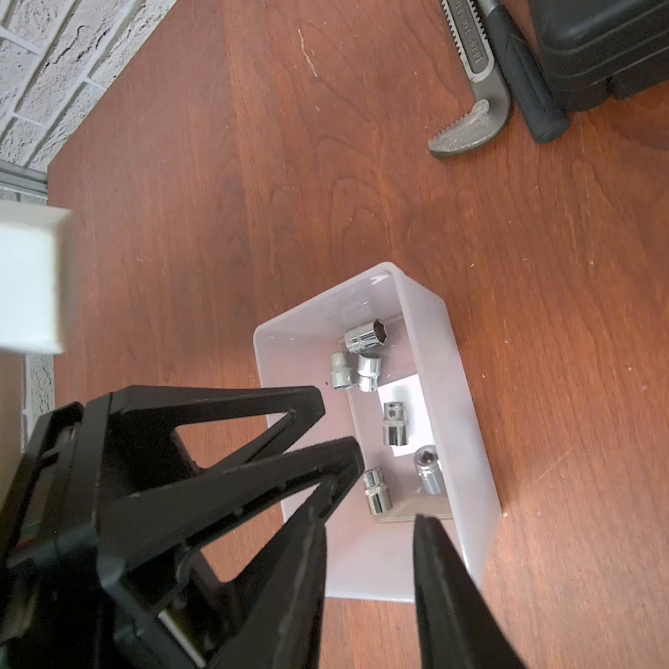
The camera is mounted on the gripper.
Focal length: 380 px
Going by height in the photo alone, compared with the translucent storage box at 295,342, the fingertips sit lower.
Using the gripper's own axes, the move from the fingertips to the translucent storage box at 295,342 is 54 millimetres to the left, 34 millimetres down and 162 millimetres forward.
